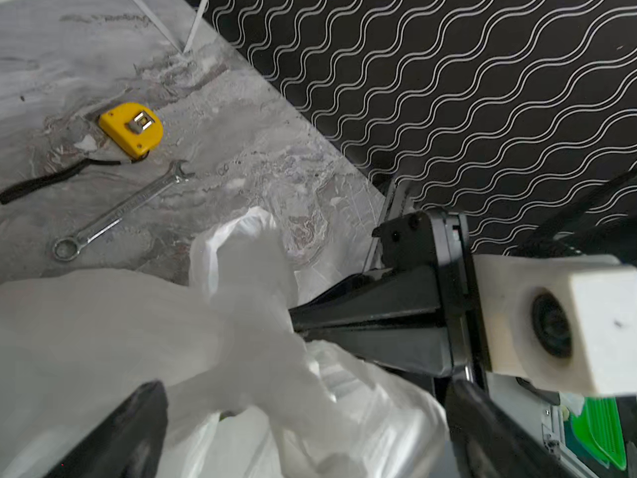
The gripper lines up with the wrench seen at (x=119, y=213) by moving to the left.
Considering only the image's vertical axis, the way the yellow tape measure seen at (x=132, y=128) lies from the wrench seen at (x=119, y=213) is up.
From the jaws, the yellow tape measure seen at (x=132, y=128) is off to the left as seen in the photo.
